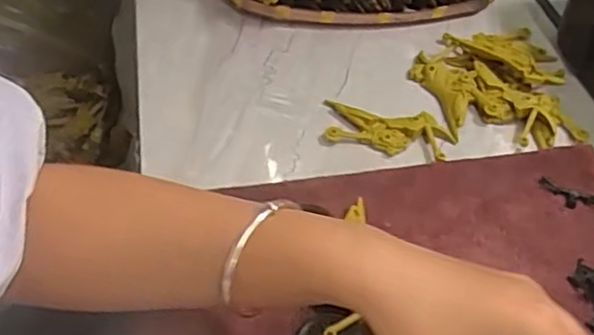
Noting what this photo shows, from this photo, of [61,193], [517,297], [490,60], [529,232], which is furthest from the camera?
[490,60]

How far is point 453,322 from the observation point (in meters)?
0.273

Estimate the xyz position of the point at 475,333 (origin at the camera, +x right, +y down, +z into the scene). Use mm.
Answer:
(76, 70, 272)

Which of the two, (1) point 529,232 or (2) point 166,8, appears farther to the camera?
(2) point 166,8

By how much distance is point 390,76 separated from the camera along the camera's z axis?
557 millimetres

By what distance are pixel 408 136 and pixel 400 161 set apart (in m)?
0.023

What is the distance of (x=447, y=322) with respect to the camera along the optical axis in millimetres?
272

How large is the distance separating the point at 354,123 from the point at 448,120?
78 mm

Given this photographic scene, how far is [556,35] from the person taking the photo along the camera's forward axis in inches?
23.87

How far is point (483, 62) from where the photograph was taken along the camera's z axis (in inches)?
21.62

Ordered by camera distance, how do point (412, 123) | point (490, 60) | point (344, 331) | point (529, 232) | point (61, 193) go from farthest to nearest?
1. point (490, 60)
2. point (412, 123)
3. point (529, 232)
4. point (344, 331)
5. point (61, 193)

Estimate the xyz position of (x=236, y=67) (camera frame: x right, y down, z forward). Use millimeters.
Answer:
(-50, -84, 556)

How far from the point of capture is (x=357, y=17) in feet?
1.914

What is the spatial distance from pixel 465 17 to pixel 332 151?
0.749ft

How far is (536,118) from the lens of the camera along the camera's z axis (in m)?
0.501

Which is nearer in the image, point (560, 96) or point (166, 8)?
point (560, 96)

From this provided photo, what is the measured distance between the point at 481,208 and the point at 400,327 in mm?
197

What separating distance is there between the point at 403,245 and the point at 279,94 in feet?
0.847

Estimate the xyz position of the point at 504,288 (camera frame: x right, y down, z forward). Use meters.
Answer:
(0.093, 0.054, 0.283)

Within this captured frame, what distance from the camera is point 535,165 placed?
0.473 metres

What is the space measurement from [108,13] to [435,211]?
55.2 centimetres

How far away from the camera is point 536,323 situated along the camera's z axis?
27.1cm

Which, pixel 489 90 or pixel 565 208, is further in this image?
pixel 489 90
